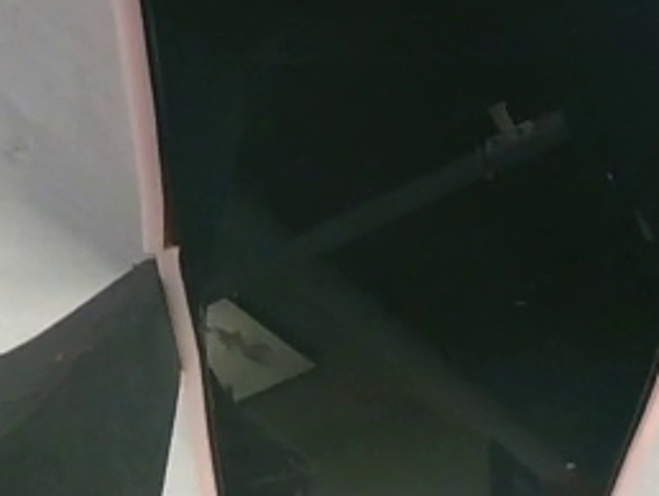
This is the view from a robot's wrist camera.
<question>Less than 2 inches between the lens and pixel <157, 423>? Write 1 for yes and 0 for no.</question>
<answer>0</answer>
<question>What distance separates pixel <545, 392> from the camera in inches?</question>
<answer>Roughly 6.0 inches</answer>
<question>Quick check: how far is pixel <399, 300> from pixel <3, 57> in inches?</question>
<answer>Roughly 2.3 inches</answer>
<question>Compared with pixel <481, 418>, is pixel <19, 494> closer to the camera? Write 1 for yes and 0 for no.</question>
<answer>1</answer>
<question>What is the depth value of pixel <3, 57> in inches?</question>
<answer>Roughly 4.9 inches</answer>
